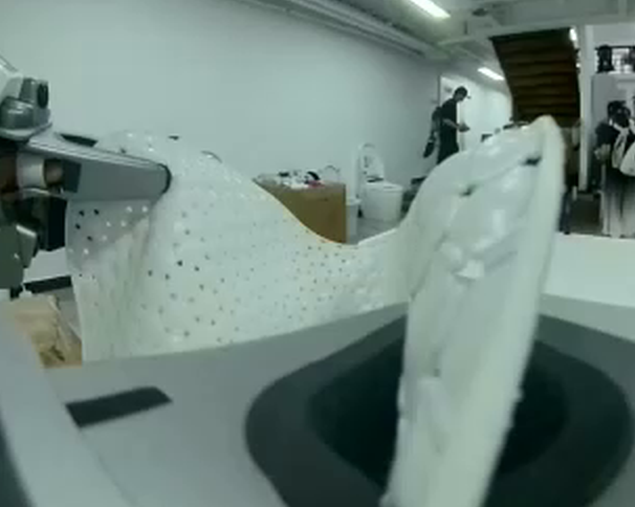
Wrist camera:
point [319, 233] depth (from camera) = 3.2 m
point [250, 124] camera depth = 3.2 m
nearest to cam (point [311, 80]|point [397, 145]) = point [311, 80]
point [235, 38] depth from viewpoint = 2.8 m
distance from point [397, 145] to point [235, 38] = 2.9 m
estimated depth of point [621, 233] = 2.2 m
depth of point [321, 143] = 3.8 m
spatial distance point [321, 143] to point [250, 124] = 0.9 m
